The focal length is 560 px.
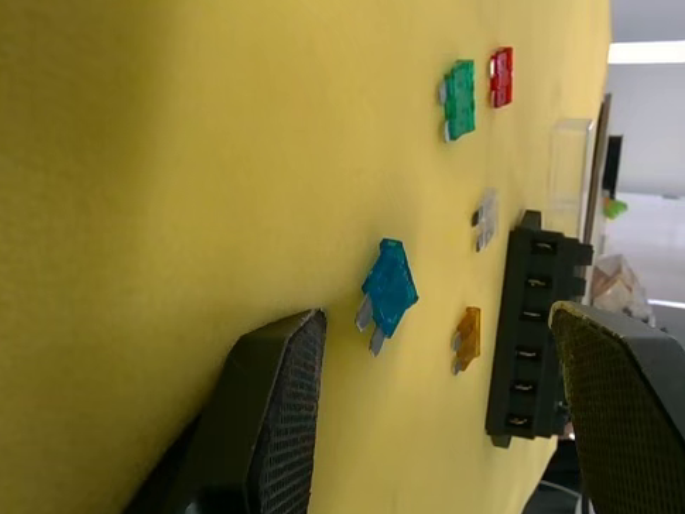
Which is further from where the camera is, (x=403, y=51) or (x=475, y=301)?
(x=475, y=301)

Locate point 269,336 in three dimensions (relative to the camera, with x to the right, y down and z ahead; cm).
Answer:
(-1.0, 1.1, 7.6)

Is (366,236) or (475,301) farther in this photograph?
(475,301)

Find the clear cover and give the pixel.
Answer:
(569, 163)

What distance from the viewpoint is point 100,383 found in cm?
6.4

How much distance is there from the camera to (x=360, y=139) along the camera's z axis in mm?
107

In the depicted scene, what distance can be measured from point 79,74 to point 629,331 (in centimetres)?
7.2

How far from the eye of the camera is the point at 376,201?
11.6 centimetres

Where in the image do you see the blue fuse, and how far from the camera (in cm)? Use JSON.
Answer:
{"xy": [386, 293], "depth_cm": 11.8}

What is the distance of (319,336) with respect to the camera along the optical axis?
9.1 centimetres

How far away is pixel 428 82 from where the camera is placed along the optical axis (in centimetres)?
13.3

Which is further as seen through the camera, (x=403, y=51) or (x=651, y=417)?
(x=403, y=51)

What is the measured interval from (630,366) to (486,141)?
0.134 metres

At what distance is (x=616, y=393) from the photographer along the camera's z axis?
0.069m

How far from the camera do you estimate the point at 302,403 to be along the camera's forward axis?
0.079 meters

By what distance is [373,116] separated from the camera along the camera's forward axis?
0.361 feet

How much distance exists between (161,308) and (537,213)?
0.738ft

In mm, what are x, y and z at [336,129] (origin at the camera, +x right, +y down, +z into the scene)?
(-1, -23, 99)

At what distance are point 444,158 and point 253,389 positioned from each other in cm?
10.1
